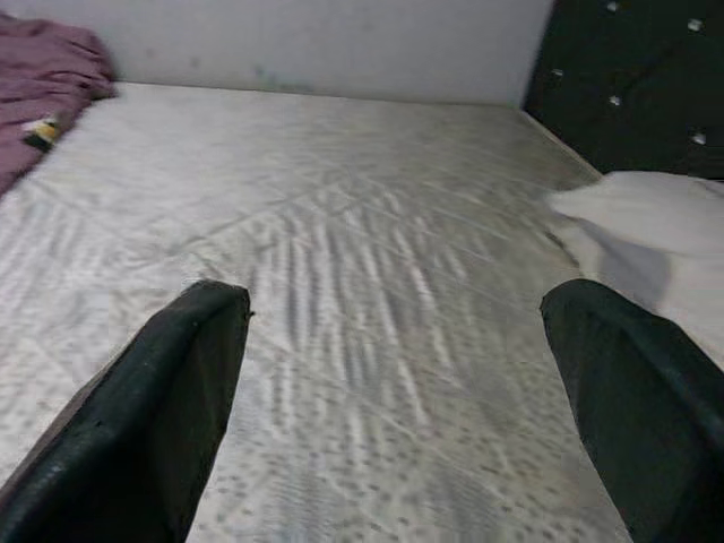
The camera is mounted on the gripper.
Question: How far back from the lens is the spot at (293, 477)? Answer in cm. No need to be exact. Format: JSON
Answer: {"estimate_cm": 44}

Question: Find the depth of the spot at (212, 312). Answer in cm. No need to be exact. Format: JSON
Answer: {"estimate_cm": 8}

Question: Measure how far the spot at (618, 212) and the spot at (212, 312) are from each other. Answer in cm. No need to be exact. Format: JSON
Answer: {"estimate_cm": 78}

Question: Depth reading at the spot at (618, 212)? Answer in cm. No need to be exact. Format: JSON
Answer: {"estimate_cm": 72}

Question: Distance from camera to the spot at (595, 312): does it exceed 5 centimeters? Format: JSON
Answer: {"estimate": true}

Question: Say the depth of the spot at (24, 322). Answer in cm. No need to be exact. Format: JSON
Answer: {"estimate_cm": 56}

